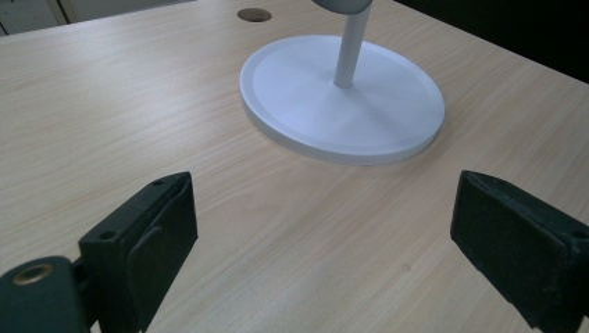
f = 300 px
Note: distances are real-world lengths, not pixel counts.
- Length of the straight line joining the spot at x=329, y=15 and the spot at x=170, y=151? A rough figure will do. Say it as you would aloud.
- thirty-four centimetres
- Please report the distance between the lens and the spot at x=192, y=147. A rough figure will do. Say it as you would aloud.
- twenty-five centimetres
- What's the camera's distance to the spot at x=329, y=15? A rough figure will do. Say it as you would aloud.
- forty-five centimetres
